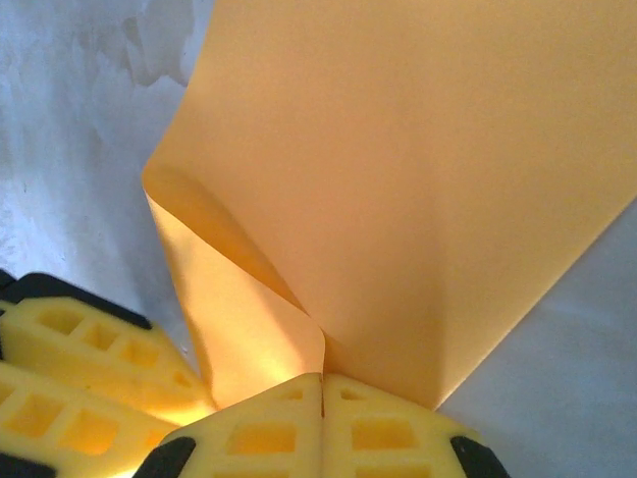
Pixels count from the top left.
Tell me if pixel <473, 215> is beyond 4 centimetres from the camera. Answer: yep
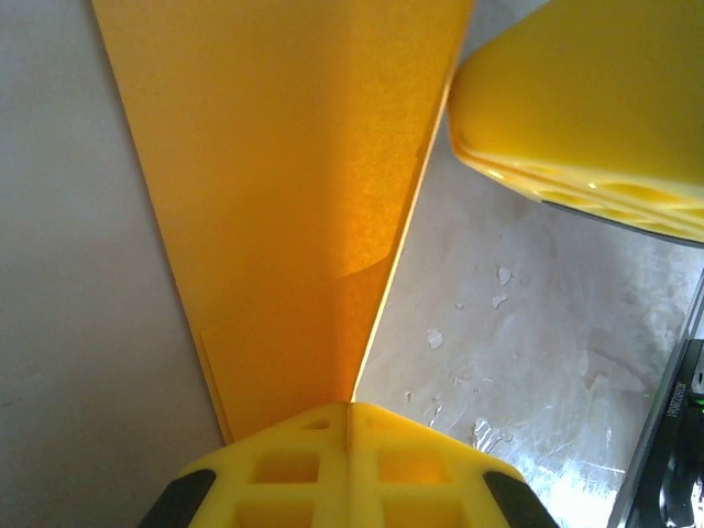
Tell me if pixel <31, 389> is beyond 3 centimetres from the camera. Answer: yep
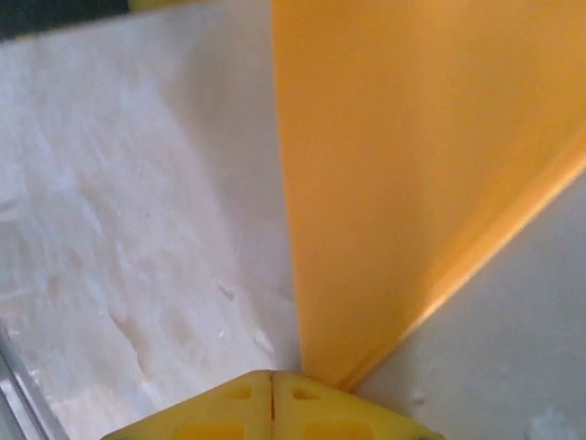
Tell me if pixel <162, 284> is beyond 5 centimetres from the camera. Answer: yep
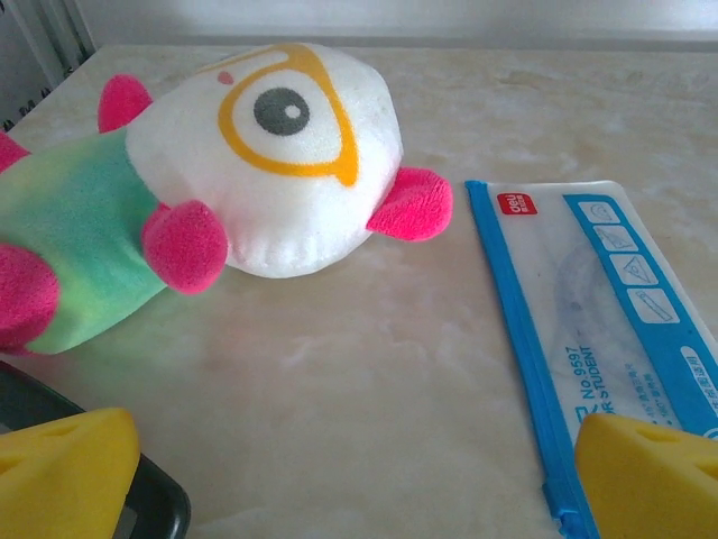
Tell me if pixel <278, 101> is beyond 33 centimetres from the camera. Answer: nope
